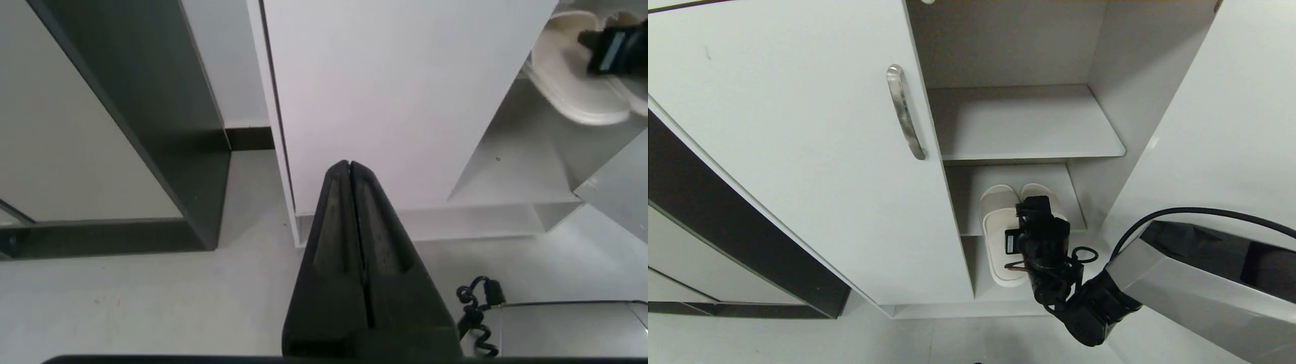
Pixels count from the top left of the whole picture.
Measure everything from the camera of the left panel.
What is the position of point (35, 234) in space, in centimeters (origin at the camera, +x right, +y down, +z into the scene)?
(-50.2, 8.3, 56.4)

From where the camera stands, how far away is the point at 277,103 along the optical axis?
31.6cm

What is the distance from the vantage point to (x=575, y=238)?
0.589 meters

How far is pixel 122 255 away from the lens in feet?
1.874

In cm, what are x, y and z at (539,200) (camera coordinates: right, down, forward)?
(31.4, 2.1, 47.8)

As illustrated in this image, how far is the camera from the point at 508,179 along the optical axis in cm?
49.8

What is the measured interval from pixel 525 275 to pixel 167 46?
0.645 meters

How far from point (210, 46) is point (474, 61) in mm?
402

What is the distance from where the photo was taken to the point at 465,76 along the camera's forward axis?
0.294 m

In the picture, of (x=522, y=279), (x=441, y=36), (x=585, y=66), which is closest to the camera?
(x=441, y=36)

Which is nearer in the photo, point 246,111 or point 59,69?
point 59,69

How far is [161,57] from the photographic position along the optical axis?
0.399 m

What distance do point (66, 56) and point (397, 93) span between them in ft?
0.921

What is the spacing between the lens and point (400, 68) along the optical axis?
285 millimetres

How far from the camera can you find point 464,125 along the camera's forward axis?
13.58 inches

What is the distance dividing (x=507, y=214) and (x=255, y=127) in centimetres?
49.8

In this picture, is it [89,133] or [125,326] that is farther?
[125,326]
